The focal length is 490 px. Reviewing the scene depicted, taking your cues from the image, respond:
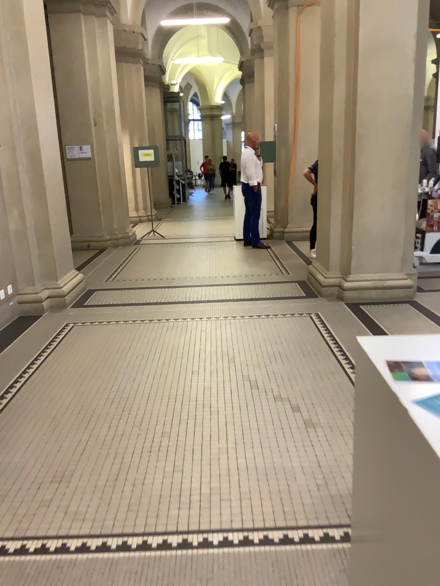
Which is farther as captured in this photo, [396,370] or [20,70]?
[20,70]

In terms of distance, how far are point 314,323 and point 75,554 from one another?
2981 mm

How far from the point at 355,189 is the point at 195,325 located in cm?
206

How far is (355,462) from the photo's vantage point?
1237mm

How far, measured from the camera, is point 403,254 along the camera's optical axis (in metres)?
4.98

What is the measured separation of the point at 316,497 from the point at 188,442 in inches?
29.7

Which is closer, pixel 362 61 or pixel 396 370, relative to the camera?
pixel 396 370

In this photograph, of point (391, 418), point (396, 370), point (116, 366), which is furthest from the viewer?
point (116, 366)

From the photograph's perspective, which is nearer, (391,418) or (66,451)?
(391,418)

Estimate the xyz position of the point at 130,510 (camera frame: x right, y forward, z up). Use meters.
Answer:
(-0.38, 2.10, -0.96)

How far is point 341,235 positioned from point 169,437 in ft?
10.1

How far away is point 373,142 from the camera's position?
467cm

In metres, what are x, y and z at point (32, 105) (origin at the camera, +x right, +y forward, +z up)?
(-1.82, 4.75, 1.77)

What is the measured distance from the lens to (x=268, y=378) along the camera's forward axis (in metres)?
3.35

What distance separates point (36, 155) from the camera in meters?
4.83

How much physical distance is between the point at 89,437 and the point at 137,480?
51 cm

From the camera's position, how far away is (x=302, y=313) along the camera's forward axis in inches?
184

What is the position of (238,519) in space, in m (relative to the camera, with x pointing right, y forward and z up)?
(0.08, 2.03, -0.97)

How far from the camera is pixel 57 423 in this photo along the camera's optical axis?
112 inches

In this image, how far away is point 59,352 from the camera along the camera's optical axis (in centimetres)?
392

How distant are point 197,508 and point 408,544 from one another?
4.54 ft

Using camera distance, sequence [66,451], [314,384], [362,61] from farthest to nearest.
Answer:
[362,61] > [314,384] > [66,451]

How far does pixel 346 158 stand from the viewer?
480 cm
